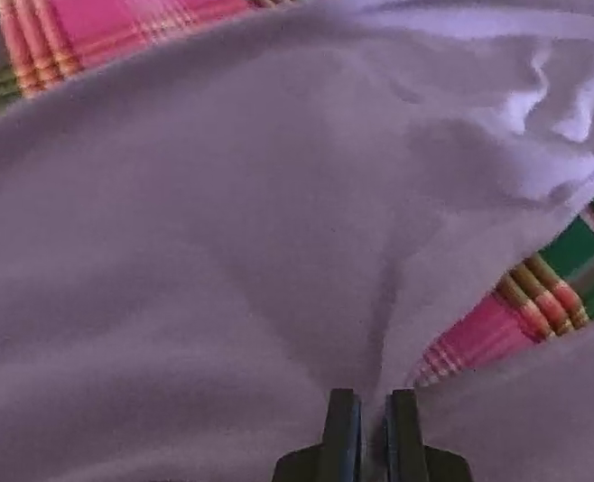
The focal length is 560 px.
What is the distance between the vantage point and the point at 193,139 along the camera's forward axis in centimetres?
20.7

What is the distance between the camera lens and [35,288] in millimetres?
164

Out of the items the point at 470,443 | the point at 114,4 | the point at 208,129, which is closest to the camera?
the point at 470,443

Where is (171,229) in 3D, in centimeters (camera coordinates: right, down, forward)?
(-4.2, -0.4, 18.4)

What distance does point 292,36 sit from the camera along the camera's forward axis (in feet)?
0.803

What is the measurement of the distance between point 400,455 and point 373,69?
194 millimetres

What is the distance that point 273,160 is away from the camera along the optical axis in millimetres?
205

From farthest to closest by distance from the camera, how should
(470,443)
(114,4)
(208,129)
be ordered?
(114,4) → (208,129) → (470,443)

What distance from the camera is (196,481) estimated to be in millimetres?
136

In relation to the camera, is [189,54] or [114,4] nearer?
[189,54]

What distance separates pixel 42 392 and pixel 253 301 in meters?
0.072

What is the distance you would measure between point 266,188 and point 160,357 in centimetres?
7.3

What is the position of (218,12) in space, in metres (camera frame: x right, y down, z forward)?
(-0.044, -0.119, 0.272)

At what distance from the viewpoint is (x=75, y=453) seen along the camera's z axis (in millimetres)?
139

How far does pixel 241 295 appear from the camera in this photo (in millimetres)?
175

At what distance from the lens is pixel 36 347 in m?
0.155

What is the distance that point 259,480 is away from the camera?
136mm

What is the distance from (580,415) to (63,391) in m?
0.171

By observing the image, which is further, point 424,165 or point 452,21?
point 452,21

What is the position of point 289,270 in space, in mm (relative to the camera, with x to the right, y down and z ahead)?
(-3, 10, 182)

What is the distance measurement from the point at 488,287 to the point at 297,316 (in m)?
0.069

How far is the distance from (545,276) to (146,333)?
0.514ft

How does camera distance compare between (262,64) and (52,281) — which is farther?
(262,64)
